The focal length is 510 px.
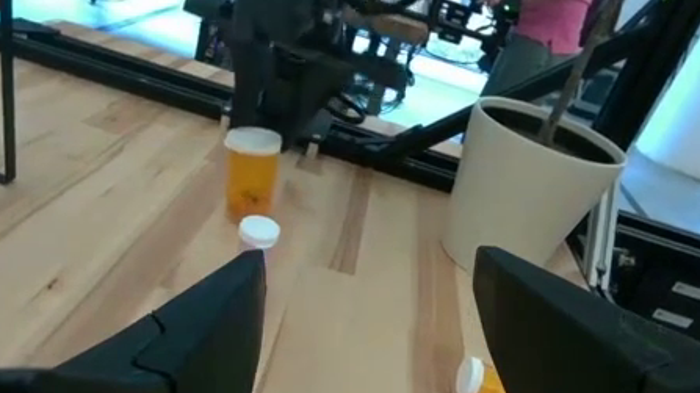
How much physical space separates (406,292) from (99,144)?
321mm

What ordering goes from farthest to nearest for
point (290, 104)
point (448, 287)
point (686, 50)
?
point (686, 50)
point (448, 287)
point (290, 104)

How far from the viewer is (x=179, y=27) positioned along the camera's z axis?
11.286ft

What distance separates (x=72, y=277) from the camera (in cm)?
32.4

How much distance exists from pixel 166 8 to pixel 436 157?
145.06 inches

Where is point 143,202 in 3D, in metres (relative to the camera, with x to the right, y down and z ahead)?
(-0.175, 0.005, 0.418)

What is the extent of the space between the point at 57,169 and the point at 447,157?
0.442 metres

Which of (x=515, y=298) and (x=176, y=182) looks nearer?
(x=515, y=298)

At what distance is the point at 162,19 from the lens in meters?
3.504

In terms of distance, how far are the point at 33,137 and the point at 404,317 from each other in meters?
0.372

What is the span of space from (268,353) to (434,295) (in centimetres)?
16.2

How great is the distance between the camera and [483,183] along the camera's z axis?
441mm

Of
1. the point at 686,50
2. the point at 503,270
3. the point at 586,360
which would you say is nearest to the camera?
the point at 586,360

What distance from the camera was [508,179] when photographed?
422mm

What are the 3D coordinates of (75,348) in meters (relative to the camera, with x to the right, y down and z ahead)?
(-0.156, 0.087, 0.281)

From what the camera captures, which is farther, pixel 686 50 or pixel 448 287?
pixel 686 50

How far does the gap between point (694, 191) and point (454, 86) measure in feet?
5.974

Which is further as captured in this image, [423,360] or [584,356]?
[423,360]

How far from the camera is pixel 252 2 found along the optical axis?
1.103 feet

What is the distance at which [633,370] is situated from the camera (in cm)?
6.2

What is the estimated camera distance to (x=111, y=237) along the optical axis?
1.213ft

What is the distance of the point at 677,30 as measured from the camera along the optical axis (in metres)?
0.495

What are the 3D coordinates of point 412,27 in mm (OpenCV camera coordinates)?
(219, -600, 1796)
